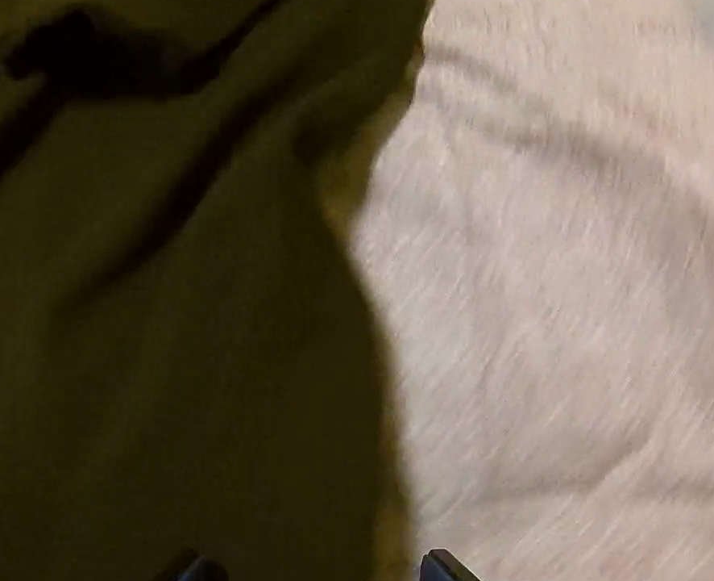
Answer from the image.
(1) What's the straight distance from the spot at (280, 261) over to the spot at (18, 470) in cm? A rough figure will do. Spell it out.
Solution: ten centimetres
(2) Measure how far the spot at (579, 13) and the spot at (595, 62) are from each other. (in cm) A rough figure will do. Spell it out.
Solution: two centimetres
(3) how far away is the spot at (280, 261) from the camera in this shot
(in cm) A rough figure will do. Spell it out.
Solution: seventeen centimetres
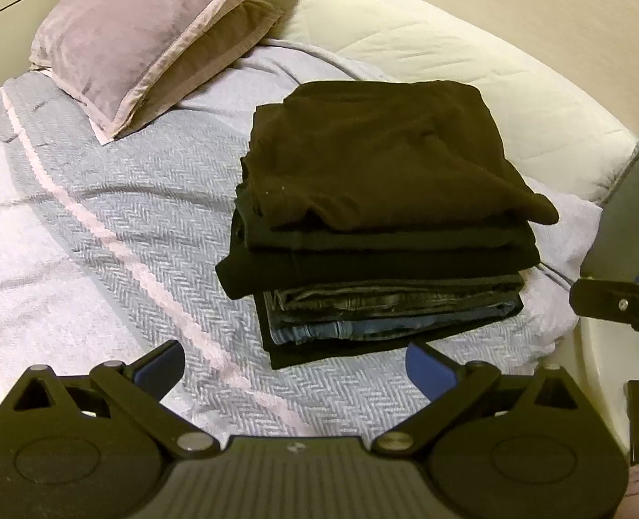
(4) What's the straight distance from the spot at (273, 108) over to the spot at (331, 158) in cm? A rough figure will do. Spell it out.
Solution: thirteen centimetres
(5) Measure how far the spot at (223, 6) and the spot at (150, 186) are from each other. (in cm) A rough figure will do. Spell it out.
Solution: thirty-five centimetres
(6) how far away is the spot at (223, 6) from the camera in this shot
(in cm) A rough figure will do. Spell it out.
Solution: forty-six centimetres
